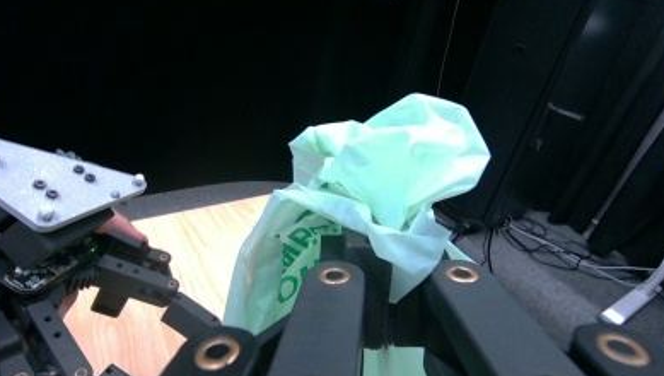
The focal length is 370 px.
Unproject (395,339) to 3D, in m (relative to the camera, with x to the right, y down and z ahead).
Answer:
(0.014, 0.034, 0.083)

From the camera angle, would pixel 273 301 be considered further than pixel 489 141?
No

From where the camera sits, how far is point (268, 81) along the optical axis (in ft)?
4.260

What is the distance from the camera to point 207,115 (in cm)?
125.1

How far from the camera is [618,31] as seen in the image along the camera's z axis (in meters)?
1.422

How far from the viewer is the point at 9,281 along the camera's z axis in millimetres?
187

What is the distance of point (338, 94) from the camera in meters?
1.475

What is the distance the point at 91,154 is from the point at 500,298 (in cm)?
131.3

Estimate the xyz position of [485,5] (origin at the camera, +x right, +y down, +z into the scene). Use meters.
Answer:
(0.590, -0.699, 1.395)

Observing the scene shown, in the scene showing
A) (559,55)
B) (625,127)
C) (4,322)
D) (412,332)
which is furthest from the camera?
(625,127)

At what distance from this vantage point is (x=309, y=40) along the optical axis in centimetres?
128.8

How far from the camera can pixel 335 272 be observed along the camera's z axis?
0.072 metres

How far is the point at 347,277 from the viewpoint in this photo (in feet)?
0.230

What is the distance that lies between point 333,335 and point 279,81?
133.9 centimetres

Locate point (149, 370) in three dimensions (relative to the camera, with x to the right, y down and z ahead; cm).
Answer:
(-17.7, 17.7, 36.5)

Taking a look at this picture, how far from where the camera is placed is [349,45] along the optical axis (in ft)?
4.484

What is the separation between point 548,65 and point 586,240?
3.584 feet

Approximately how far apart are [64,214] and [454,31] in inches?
58.77

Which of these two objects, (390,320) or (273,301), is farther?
(273,301)

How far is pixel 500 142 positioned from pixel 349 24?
2.536ft

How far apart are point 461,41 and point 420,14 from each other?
0.237 m

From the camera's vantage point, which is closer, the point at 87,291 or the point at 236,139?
the point at 87,291

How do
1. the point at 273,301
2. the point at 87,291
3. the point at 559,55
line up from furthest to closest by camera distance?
1. the point at 559,55
2. the point at 87,291
3. the point at 273,301
